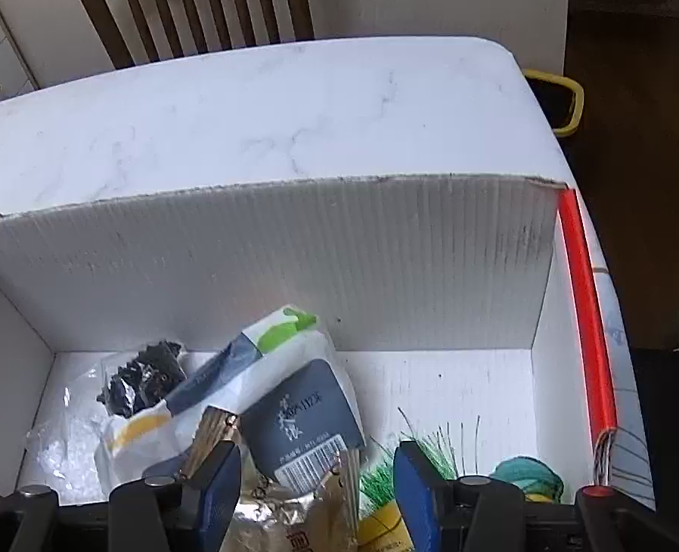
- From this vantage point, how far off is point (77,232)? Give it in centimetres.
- 23.2 cm
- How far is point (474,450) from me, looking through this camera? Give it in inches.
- 9.5 in
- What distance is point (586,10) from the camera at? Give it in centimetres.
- 196.3 cm
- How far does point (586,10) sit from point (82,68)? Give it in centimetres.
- 187.1 cm
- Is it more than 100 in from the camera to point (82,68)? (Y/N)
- N
